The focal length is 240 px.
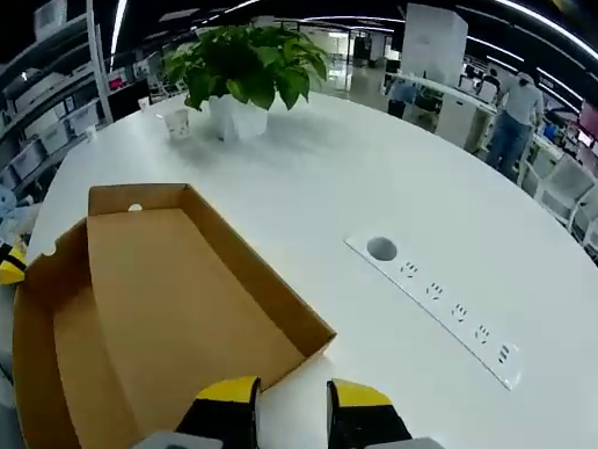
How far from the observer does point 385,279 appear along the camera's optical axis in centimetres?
27.3

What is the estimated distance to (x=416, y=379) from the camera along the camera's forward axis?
181 millimetres

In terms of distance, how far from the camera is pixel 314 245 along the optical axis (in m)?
0.31

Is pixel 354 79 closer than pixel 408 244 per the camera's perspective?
No

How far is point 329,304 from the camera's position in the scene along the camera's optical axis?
0.811 feet

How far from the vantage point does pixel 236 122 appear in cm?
52.8

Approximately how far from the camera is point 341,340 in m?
0.22

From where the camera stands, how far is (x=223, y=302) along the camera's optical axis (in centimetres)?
21.7

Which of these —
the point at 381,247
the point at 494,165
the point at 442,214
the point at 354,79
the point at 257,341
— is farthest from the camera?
the point at 354,79

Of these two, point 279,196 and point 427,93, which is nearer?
point 279,196

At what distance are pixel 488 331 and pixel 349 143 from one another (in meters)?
0.48

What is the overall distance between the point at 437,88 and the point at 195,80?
2993 mm

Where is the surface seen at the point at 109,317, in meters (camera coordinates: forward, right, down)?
(0.138, -0.148, 0.065)

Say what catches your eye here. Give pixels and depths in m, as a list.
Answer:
- box (144, 316): 0.158 m

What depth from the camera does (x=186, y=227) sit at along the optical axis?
0.30 m

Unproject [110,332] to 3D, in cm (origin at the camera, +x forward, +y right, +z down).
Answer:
(12.7, -14.0, 7.2)

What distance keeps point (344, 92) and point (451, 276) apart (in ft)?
16.46

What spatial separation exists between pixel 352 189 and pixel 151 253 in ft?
1.05
